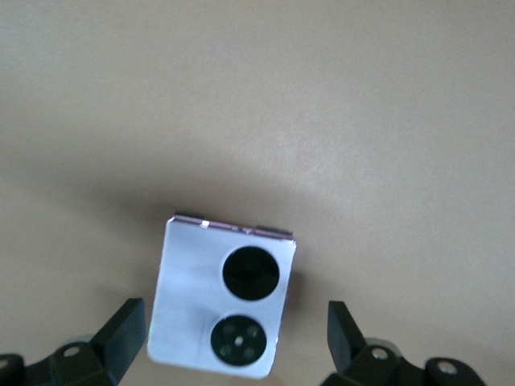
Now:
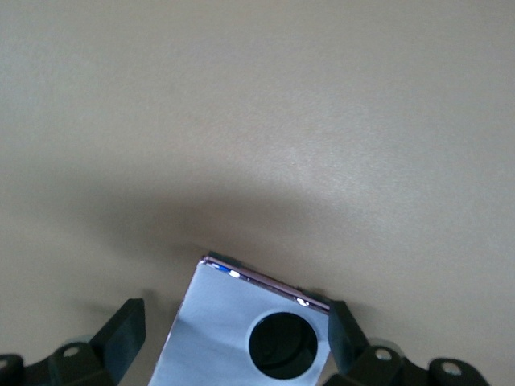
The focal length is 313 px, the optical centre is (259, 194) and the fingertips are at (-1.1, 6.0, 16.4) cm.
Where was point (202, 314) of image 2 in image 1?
[180, 261]
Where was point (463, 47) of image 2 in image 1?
[434, 65]
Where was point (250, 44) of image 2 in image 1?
[257, 37]
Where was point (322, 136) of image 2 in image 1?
[308, 124]
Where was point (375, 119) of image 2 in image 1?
[354, 115]
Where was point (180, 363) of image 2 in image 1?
[170, 306]
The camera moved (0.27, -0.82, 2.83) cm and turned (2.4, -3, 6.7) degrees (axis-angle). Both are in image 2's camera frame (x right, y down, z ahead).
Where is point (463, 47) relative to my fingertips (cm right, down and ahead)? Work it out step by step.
Same point in image 1: (434, 65)
Lens distortion: small
Without the rotation = (434, 65) rotated by (-2.4, 3, -6.7) degrees = (437, 56)
Disparity in x = 437 - 463 = -26 px
Pixels from centre = 437 - 259 = 178 px
Depth = (focal length × move right - pixels from centre × move ahead) / disparity = (313 × 0.27 - 178 × 2.83) / (-26) = (84.51 - 503.74) / (-26) = -419.23 / (-26) = 16.1 cm
Right of the camera ≈ 10.6 cm
Down from the camera ≈ -7.7 cm
Offset = (right, down, depth) - fingertips = (10.6, -7.7, 16.1) - (-1.1, 6.0, 16.4) = (11.7, -13.7, -0.3) cm
Between the fingers? no
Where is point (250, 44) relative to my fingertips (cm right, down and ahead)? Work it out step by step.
Same point in image 1: (257, 37)
Lens distortion: small
Without the rotation = (257, 37) rotated by (-2.4, 3, -6.7) degrees = (256, 53)
Disparity in y = 53 - 44 = 9 px, too small to triangulate
Depth by eye ≈ 16.0 cm
Right of the camera = (x - centre x) × depth / focal length = (250 - 259) × 16.0 / 313 = -0.5 cm
Down from the camera = (y - centre y) × depth / focal length = (44 - 194) × 16.0 / 313 = -7.7 cm
Offset = (right, down, depth) - fingertips = (-0.5, -7.7, 16.0) - (-1.1, 6.0, 16.4) = (0.6, -13.7, -0.4) cm
Between the fingers? no
